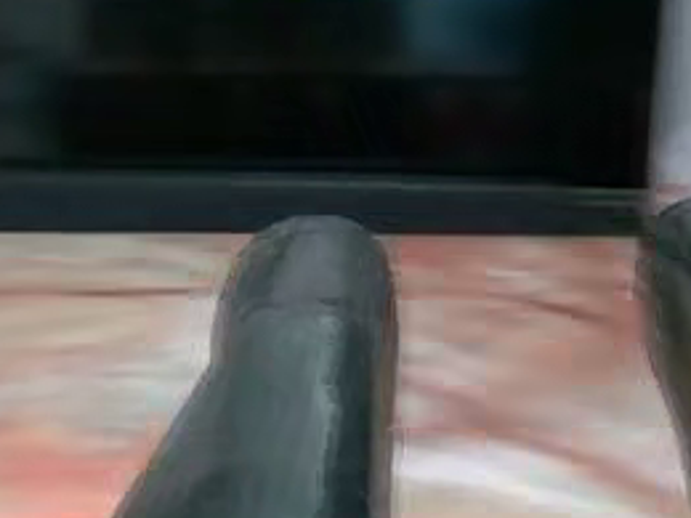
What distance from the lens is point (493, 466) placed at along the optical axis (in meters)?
0.45

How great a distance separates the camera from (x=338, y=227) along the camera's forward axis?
10.6 cm

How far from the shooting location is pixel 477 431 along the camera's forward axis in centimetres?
47.8

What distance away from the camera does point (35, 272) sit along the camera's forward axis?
2.479 ft

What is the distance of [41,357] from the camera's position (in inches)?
22.44

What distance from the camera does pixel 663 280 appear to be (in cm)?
9.2

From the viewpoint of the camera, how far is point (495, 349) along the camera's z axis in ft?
1.89
